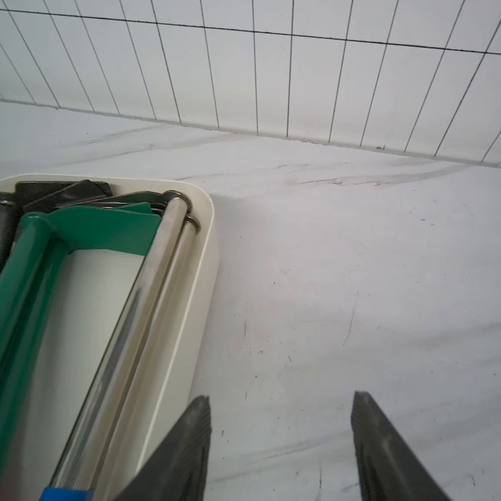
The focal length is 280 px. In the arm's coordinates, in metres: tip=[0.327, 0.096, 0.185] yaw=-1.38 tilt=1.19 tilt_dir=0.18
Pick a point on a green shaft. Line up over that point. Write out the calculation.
Green shaft: at (21, 282)
Spot straight below the gripper: (274, 471)
Error right in the picture ≈ -0.232 m
Error up in the picture ≈ 0.121 m
Picture right, in the arm's axes = (cos(yaw), sin(yaw)) = (cos(-1.38), sin(-1.38)) = (0.190, -0.982)
Picture up, in the arm's axes = (-sin(yaw), cos(yaw)) = (0.982, 0.190)
Move = error right · picture right + error up · picture up = -0.232 · (0.190, -0.982) + 0.121 · (0.982, 0.190) = (0.075, 0.251) m
Target = tip + move = (0.327, 0.096) + (0.075, 0.251) = (0.402, 0.347) m
Distance to move = √(0.075² + 0.251²) = 0.262 m
Lined up before the move (within 0.02 m)? 0.262 ≥ 0.02, so no
